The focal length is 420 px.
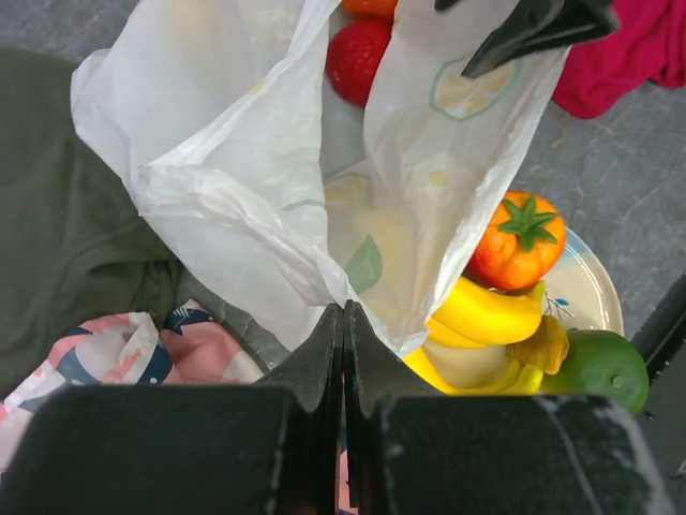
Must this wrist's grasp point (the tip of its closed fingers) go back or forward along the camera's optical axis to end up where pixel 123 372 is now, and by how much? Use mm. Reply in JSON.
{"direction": "forward", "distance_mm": 116}

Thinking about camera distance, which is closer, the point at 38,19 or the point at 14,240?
the point at 14,240

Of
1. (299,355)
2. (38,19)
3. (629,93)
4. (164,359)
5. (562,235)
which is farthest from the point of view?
(629,93)

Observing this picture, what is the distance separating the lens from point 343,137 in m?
0.37

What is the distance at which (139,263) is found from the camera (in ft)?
1.00

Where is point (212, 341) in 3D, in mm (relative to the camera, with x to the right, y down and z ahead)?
(-106, 65, 327)

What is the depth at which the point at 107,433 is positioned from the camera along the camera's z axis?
0.03 m

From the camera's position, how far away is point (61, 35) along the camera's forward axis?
0.36 meters

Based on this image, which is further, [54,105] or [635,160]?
[635,160]

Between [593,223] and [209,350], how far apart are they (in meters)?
0.35

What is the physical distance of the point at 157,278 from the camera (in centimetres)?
32.1

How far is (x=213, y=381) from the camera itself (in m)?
0.32

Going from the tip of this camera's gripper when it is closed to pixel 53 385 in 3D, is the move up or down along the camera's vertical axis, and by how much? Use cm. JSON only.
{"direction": "down", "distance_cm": 6.9}

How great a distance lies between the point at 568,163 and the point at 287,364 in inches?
14.98

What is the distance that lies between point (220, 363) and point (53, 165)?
0.20m

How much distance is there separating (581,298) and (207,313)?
31.6 cm

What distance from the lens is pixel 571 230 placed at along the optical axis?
37.7cm

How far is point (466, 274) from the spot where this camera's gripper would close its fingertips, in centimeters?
19.9

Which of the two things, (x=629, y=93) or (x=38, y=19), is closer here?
(x=38, y=19)

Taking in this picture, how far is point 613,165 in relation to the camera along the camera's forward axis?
38.8cm

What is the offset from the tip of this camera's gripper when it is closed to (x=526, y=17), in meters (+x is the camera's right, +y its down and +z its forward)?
(0.084, -0.130, 0.043)

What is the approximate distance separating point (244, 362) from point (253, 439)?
309 mm

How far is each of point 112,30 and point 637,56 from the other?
0.47 metres

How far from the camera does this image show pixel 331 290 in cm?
15.1

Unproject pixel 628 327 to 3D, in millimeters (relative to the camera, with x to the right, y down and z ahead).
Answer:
(250, 62, 371)

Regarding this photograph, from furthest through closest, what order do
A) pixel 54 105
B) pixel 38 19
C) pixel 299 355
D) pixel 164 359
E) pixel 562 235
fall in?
pixel 38 19, pixel 54 105, pixel 562 235, pixel 164 359, pixel 299 355

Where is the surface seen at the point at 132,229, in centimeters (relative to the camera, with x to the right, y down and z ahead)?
(-15.9, -2.2, 30.7)
